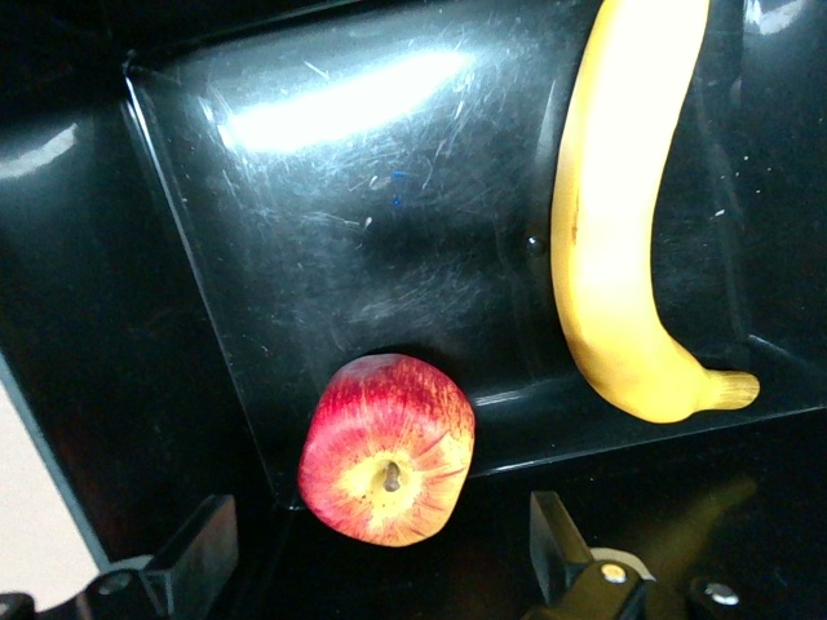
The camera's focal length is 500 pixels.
**Question:** Determine whether the banana must be displaced right or left in the image frame to align with the gripper.
**Answer:** Left.

**Question:** Going from the small red apple seen at (388, 450) to the banana seen at (620, 233), what are the camera-frame left/right, up/down and forward/back distances? [cm]
**Answer:** 8.5 centimetres right, 7.8 centimetres up and 0.5 centimetres forward.

